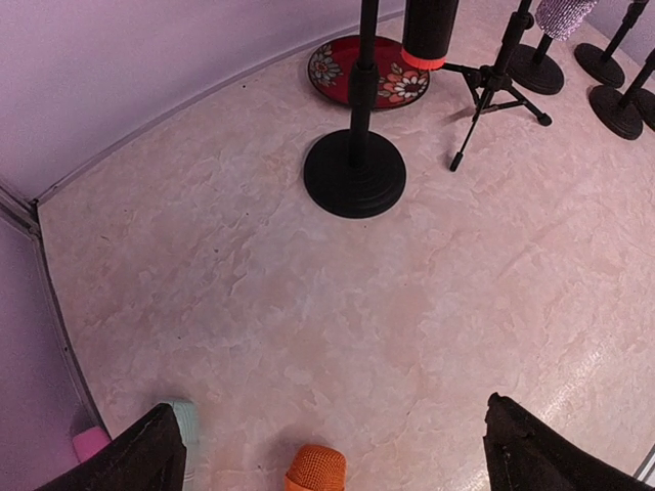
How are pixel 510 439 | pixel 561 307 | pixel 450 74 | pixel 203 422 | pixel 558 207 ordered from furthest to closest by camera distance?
1. pixel 450 74
2. pixel 558 207
3. pixel 561 307
4. pixel 203 422
5. pixel 510 439

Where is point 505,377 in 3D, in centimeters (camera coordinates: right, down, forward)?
(16.7, 12.5, 29.9)

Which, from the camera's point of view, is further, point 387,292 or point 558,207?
point 558,207

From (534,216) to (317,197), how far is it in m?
0.246

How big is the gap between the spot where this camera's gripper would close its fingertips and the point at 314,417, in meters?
0.220

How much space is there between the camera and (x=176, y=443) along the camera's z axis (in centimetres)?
9.1

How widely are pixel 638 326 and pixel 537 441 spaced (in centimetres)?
40.2

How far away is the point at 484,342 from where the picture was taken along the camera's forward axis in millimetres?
313

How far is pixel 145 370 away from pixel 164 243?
13.3 centimetres

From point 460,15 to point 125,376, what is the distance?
73.1 cm

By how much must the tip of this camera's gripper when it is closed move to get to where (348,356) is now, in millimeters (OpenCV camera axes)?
(16, 48, 218)

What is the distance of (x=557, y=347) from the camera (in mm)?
307

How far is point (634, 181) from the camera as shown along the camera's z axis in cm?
38.9

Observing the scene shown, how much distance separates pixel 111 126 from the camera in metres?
0.412

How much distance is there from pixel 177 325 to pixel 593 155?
56.3 cm

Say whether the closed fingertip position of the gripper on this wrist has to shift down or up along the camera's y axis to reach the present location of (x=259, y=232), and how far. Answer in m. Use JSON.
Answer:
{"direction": "up", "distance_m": 0.064}

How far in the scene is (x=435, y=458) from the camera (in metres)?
0.273

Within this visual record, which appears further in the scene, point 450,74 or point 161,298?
point 450,74

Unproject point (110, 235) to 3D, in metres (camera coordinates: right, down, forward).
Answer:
(-0.250, -0.012, 0.362)

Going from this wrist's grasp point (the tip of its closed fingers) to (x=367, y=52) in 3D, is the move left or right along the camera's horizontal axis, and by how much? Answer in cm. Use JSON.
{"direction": "right", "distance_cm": 2.7}

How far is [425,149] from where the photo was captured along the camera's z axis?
401 millimetres

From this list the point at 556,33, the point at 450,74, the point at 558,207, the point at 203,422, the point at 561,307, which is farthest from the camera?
the point at 450,74

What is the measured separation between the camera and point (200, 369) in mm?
307

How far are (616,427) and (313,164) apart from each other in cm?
44.4

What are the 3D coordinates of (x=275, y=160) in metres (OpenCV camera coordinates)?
(-0.059, -0.097, 0.396)

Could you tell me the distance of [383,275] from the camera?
342 mm

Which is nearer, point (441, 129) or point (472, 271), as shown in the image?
point (472, 271)
